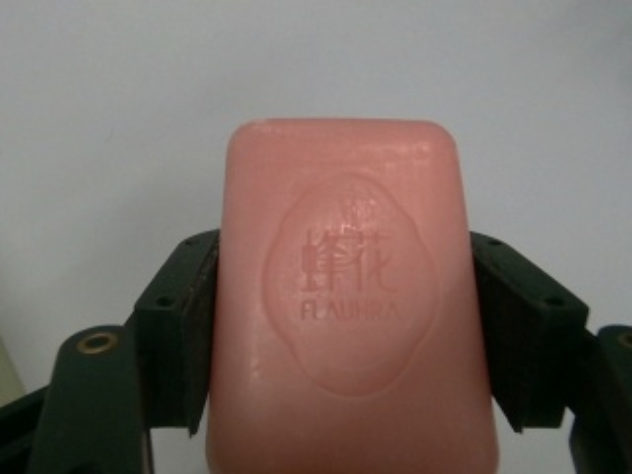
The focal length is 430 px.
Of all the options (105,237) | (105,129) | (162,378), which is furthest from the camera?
(105,129)

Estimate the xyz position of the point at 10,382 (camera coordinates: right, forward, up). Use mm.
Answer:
(-101, 136, -48)

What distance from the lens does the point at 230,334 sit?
70mm

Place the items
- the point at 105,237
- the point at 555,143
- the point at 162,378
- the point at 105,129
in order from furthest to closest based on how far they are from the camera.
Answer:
the point at 555,143 > the point at 105,129 > the point at 105,237 > the point at 162,378

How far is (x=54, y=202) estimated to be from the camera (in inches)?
6.74

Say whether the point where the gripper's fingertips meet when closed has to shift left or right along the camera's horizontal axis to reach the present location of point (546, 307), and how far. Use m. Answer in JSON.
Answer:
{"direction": "right", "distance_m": 0.031}

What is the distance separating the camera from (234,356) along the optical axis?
0.226 ft

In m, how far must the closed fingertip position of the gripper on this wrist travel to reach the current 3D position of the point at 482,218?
0.102

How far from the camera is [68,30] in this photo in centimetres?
21.0

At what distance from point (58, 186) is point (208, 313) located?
13.9cm

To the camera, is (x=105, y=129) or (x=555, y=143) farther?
(x=555, y=143)

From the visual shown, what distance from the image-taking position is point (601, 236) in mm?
190

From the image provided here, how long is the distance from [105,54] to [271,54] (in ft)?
0.269

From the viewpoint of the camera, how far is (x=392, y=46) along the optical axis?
0.225m

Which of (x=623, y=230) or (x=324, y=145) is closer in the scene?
(x=324, y=145)

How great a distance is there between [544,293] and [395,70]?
175 millimetres

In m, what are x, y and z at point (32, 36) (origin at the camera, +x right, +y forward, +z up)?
(-0.142, 0.206, 0.101)

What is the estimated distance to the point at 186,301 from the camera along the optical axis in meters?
0.067

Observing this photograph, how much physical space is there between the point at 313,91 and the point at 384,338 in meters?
0.164

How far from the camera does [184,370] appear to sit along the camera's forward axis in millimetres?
66

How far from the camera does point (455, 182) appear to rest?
7.9 cm

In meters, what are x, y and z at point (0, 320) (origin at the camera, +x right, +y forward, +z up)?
(-0.116, 0.150, -0.031)

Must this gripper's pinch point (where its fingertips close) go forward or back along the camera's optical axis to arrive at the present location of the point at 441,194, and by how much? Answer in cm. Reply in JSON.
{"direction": "back", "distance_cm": 3.7}

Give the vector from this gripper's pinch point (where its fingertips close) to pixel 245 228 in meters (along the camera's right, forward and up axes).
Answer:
(-0.015, -0.040, 0.009)

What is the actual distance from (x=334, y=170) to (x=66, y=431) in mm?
54

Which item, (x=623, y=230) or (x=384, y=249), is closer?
(x=384, y=249)

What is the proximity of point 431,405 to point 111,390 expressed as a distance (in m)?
0.047
